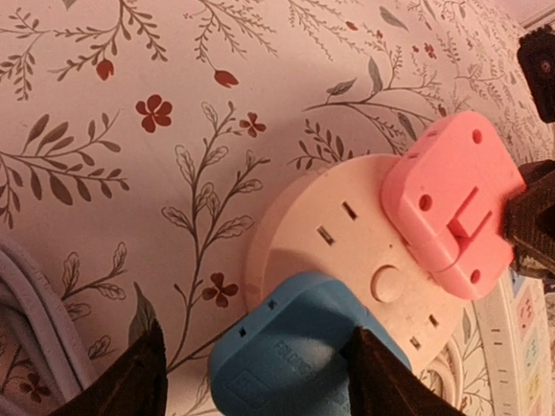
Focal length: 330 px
If I push the pink plug at (445, 195) from its right side, will it move toward the centre or away from the centre of the photo?
Answer: toward the centre
Compared with the pink plug at (445, 195), does the blue plug at (279, 363) have more room between it and the photo's top edge?
Answer: yes
To make space for a caption beside the pink plug at (445, 195), away from the blue plug at (279, 363), should the image be padded on the left or right edge?
Answer: right
